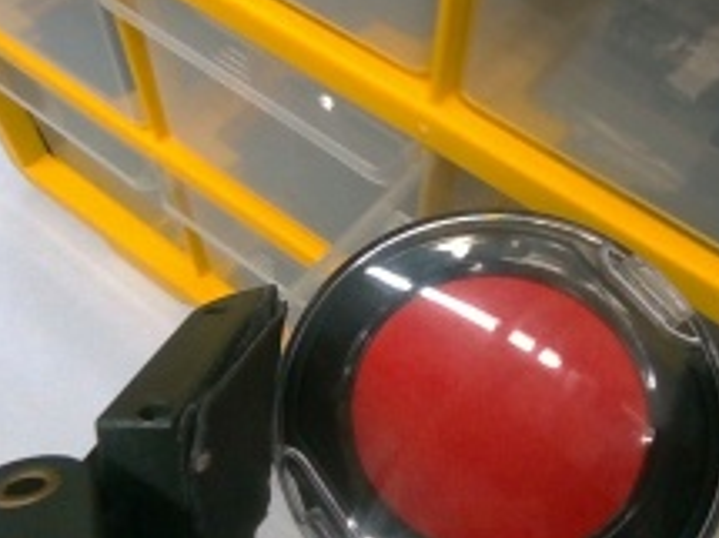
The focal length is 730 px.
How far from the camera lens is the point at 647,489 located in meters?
0.074

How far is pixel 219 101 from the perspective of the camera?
24.1 cm

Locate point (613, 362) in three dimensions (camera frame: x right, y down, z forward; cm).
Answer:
(3.0, 1.1, 8.2)

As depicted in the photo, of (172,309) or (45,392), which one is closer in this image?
(45,392)

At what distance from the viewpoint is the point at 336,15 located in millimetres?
179

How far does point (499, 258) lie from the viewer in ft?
0.293

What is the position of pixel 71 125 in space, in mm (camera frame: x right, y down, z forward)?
(-122, -61, 326)

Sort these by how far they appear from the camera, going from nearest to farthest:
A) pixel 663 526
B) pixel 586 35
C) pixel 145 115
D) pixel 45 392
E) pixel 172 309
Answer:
1. pixel 663 526
2. pixel 586 35
3. pixel 145 115
4. pixel 45 392
5. pixel 172 309

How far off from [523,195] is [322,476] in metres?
0.107

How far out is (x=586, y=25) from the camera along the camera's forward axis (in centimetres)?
13.6

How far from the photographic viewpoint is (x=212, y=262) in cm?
36.1

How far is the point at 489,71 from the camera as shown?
159 millimetres

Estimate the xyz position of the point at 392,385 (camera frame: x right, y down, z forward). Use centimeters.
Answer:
(0.4, 1.4, 8.3)

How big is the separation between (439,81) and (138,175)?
18.0 centimetres

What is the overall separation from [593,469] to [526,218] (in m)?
0.033

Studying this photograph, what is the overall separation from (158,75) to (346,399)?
206 mm

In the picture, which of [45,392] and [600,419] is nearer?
[600,419]

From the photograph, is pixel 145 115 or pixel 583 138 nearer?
pixel 583 138

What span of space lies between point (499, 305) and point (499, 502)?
0.023 metres

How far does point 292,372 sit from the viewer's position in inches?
3.39

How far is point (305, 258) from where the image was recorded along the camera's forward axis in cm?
26.9

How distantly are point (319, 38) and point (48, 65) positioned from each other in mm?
180

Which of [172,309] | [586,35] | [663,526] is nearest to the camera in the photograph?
[663,526]
